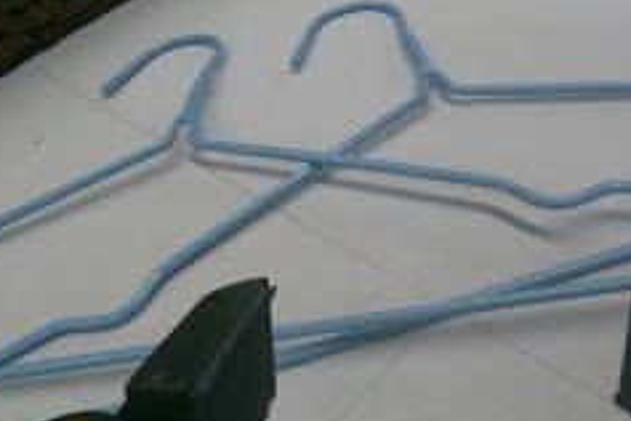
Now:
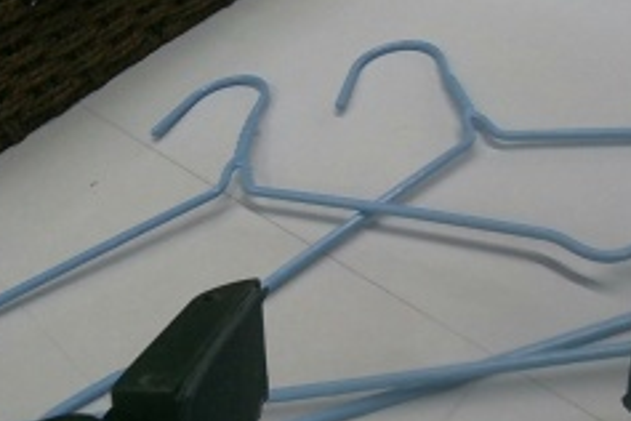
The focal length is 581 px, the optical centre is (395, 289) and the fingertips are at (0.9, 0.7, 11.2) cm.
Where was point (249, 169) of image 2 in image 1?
[198, 124]
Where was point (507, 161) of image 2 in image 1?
[462, 115]
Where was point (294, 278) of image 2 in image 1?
[239, 230]
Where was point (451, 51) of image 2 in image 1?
[410, 11]
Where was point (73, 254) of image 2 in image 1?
[9, 209]
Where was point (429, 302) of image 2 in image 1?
[376, 251]
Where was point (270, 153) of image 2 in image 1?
[221, 109]
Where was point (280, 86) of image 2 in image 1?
[236, 45]
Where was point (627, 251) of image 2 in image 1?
[577, 198]
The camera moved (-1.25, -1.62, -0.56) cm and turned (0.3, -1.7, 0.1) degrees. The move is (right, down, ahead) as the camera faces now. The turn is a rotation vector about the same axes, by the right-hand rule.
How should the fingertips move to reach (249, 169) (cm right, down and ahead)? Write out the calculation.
Same point in image 1: (198, 124)
Lens distortion: small
Without the rotation = (198, 124) rotated by (-0.3, 1.7, -0.1) degrees = (217, 129)
Disparity in y = 129 - 169 = -40 px
Pixels from centre = 129 - 289 = -160 px
Depth = (focal length * move down - pixels from centre * move ahead) / disparity = (581 * (-1.62) - (-160) * (-0.56)) / (-40) = (-941.22 - 89.6) / (-40) = -1030.82 / (-40) = 25.8 cm
Right of the camera = (x - centre x) * depth / focal length = (249 - 395) * 25.8 / 581 = -6.5 cm
Down from the camera = (y - centre y) * depth / focal length = (169 - 289) * 25.8 / 581 = -5.3 cm
From the fingertips = (right, down, depth) - fingertips = (-6.5, -5.3, 25.8) - (0.9, 0.7, 11.2) = (-7.4, -6.0, 14.6) cm
Is that point where the fingertips would close? no
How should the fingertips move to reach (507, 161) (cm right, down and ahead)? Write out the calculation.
Same point in image 1: (462, 115)
Lens distortion: small
Without the rotation = (462, 115) rotated by (-0.3, 1.7, -0.1) degrees = (479, 118)
Disparity in y = 118 - 161 = -43 px
Pixels from centre = 118 - 289 = -171 px
Depth = (focal length * move down - pixels from centre * move ahead) / disparity = (581 * (-1.62) - (-171) * (-0.56)) / (-43) = (-941.22 - 95.76) / (-43) = -1036.98 / (-43) = 24.1 cm
Right of the camera = (x - centre x) * depth / focal length = (507 - 395) * 24.1 / 581 = 4.6 cm
Down from the camera = (y - centre y) * depth / focal length = (161 - 289) * 24.1 / 581 = -5.3 cm
From the fingertips = (right, down, depth) - fingertips = (4.6, -5.3, 24.1) - (0.9, 0.7, 11.2) = (3.7, -6.0, 12.9) cm
Is that point where the fingertips would close? no
